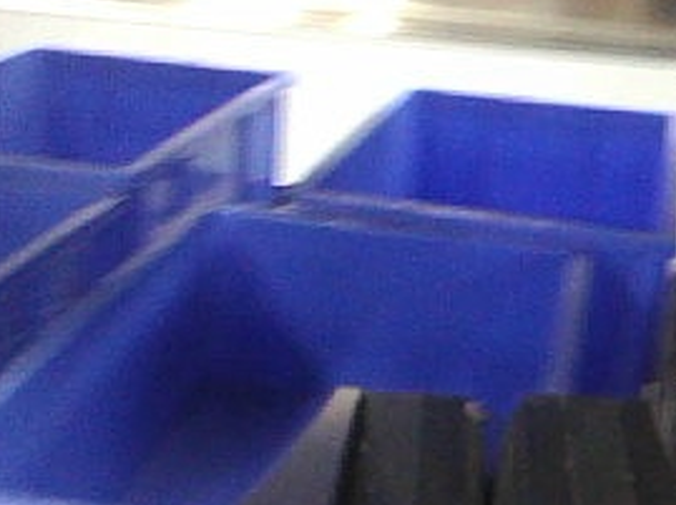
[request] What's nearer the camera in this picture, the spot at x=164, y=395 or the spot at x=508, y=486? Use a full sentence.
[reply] In the depth comparison of the spot at x=164, y=395 and the spot at x=508, y=486, the closer one is the spot at x=508, y=486.
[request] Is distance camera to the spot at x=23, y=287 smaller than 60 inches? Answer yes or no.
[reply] yes
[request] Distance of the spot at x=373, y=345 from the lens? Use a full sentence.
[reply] The z-distance from the camera to the spot at x=373, y=345 is 44.0 inches.
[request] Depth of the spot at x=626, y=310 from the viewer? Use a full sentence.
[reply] From the lens, the spot at x=626, y=310 is about 41.7 inches away.
